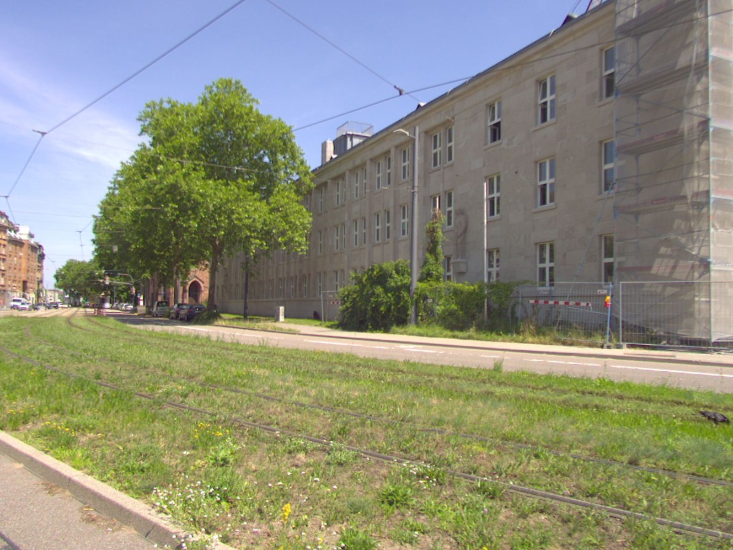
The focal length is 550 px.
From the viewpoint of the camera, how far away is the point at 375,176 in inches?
1511

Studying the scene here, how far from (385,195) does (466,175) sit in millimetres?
8785

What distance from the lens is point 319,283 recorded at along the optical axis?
4666 centimetres

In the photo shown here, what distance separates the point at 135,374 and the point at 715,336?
15.4 m

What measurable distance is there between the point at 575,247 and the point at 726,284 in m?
5.12

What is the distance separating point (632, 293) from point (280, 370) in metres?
13.0

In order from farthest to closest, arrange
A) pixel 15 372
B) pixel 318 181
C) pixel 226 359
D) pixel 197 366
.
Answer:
1. pixel 318 181
2. pixel 226 359
3. pixel 197 366
4. pixel 15 372

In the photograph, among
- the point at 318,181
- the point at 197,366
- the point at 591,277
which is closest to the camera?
the point at 197,366

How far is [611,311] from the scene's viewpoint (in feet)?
69.3

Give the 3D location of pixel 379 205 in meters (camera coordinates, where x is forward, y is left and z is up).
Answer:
(37.47, -0.80, 4.55)

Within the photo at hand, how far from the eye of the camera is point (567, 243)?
75.8 feet

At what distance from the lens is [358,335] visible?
964 inches

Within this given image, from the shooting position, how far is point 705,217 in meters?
16.9

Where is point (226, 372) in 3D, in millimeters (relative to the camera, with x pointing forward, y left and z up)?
(10579, 2762, -1862)

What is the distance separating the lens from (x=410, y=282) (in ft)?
82.9

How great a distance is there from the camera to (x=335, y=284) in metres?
43.7

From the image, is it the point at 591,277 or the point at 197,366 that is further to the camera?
the point at 591,277

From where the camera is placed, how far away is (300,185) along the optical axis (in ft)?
161

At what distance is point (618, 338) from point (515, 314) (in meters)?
7.32

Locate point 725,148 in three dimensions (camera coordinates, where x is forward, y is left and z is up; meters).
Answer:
(19.67, -11.91, 4.10)

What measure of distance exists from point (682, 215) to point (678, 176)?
1278mm

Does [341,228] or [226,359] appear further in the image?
[341,228]

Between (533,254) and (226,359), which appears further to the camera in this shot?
(533,254)
